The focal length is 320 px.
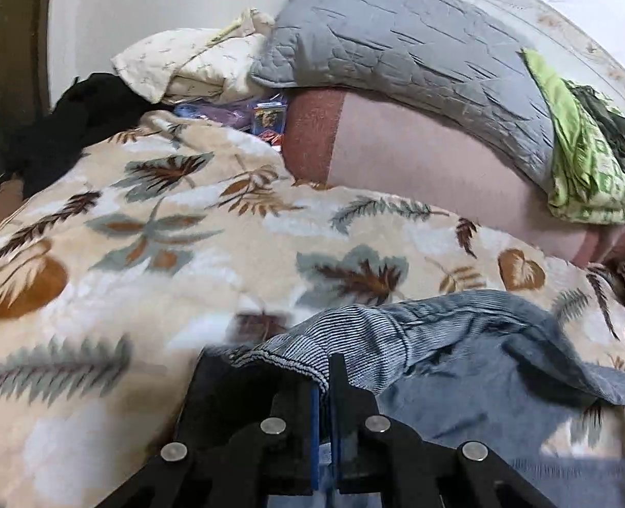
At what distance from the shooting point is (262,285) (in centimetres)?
33.2

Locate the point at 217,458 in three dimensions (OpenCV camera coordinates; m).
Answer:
(-0.024, 0.049, 0.063)

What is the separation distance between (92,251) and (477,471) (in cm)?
38.5

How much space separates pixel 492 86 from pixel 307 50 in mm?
325

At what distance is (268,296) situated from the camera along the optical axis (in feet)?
1.058

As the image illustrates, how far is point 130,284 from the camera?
11.13 inches

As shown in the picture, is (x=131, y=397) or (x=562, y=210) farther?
(x=562, y=210)

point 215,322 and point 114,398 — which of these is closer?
point 114,398

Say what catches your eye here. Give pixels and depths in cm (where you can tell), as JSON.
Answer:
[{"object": "grey quilted cover", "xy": [395, 43], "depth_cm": 42.7}, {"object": "leaf-print blanket", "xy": [115, 249], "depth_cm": 31.3}, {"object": "pants", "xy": [472, 339]}, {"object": "black cloth", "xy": [61, 134]}]

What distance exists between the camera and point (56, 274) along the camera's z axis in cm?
25.4

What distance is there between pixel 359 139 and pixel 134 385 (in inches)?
19.47

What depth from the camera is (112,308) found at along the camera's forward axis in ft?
0.840

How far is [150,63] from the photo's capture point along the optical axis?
454mm

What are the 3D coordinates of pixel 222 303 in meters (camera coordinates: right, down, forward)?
(-0.089, 0.047, 0.298)

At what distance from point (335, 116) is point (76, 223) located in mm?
441

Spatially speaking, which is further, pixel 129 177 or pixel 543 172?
pixel 543 172

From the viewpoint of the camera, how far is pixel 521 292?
42.7 cm

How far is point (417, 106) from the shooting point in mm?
504
